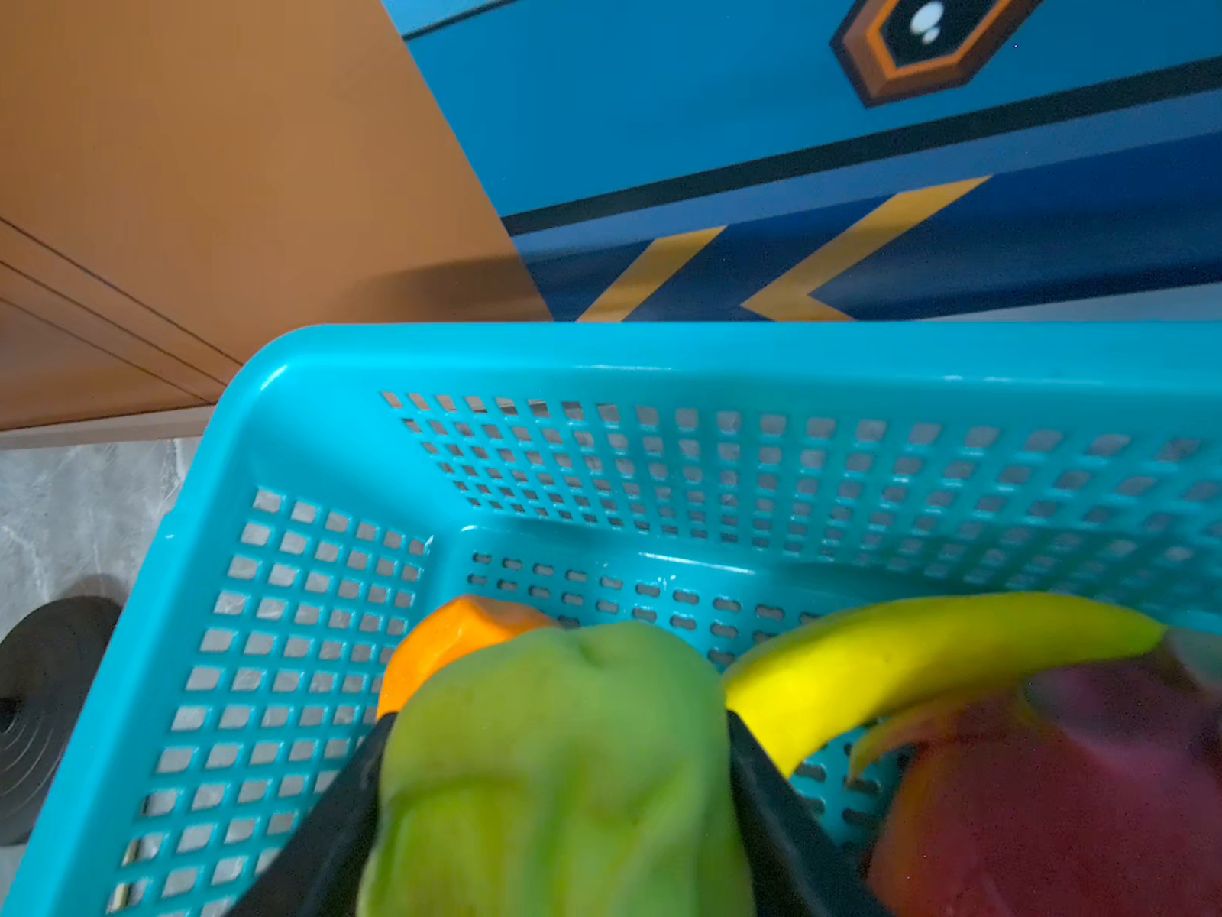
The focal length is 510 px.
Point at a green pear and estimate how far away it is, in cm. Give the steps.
Location: (551, 714)
Endpoints: (381, 769), (728, 769)
Span in pixels = 728 − 381 = 347 px
Real span ≈ 5.1 cm
Depth = focal length × real span / span in pixels = 510 × 5.1 / 347 = 7.5 cm
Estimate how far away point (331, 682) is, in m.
0.199
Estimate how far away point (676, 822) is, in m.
0.069
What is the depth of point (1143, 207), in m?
0.175
